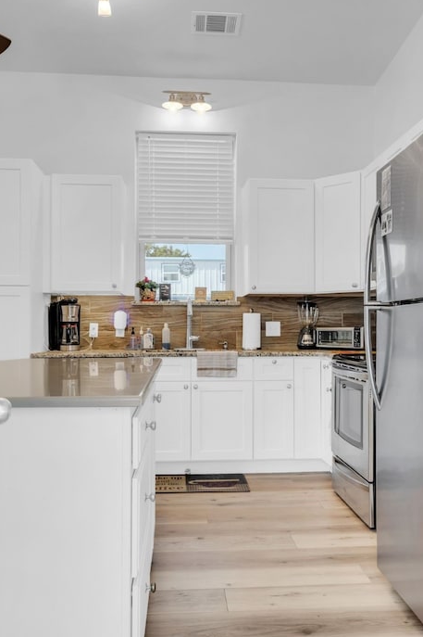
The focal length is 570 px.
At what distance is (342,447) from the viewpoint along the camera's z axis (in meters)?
3.60

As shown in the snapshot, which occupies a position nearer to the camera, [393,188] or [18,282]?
[393,188]

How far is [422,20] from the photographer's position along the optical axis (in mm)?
3796

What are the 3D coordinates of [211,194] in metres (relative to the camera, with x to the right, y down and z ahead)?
(0.00, -1.07, 4.93)

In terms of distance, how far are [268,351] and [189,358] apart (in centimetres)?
58

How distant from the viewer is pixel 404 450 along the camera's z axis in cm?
211

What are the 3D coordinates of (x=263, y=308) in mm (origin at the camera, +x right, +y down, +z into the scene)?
(439, -85, 4816)

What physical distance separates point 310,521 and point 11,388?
2108mm

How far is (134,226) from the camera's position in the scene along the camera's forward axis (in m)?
4.83

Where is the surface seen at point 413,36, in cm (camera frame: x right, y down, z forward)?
(140, -195, 397)

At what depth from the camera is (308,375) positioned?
13.7 ft

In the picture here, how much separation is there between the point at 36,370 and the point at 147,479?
1.99ft

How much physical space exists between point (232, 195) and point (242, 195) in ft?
0.79

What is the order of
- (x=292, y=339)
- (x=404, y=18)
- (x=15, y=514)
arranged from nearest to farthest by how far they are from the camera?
(x=15, y=514)
(x=404, y=18)
(x=292, y=339)

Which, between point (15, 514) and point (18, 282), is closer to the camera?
point (15, 514)

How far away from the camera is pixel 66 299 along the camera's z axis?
183 inches

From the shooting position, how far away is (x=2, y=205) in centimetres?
405

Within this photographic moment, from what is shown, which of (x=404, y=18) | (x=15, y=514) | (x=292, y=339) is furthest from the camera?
(x=292, y=339)

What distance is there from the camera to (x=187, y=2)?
367cm

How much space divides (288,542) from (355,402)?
94 centimetres

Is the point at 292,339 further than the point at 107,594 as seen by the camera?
Yes

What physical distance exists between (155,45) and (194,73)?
53 centimetres

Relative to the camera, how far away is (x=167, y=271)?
4.93 meters
